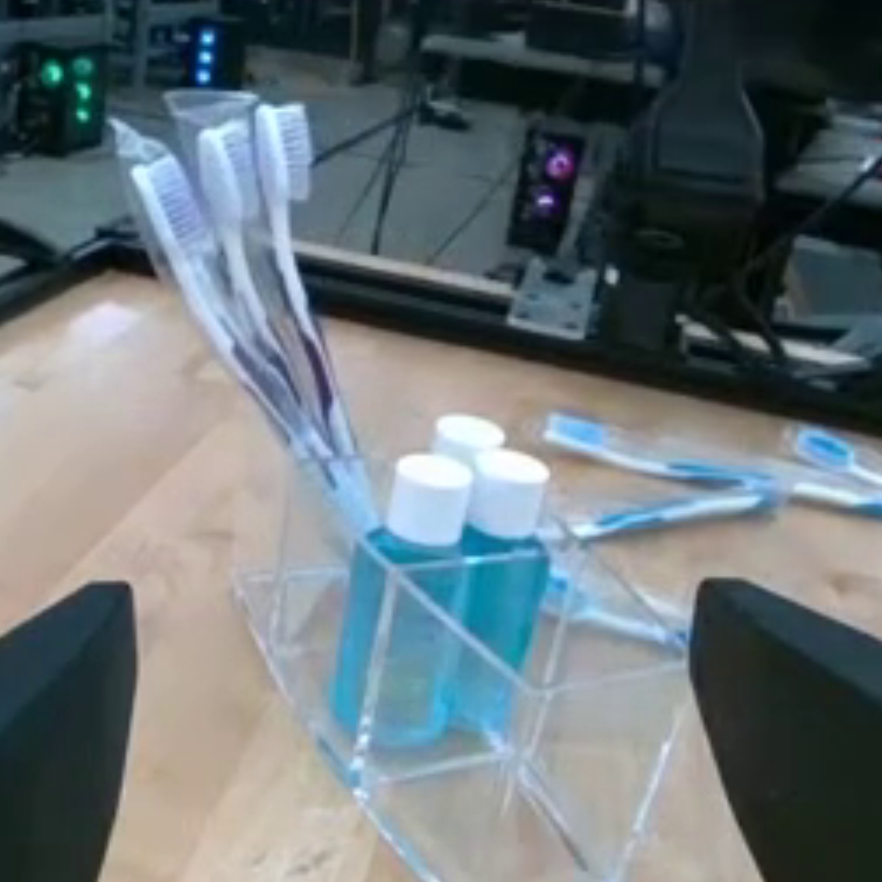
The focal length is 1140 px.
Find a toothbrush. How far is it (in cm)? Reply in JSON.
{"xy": [827, 449], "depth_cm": 62.2}
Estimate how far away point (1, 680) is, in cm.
8.2
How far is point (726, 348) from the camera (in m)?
0.698
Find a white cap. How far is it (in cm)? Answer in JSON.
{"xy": [428, 495], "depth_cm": 33.6}
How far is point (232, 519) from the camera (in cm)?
47.7
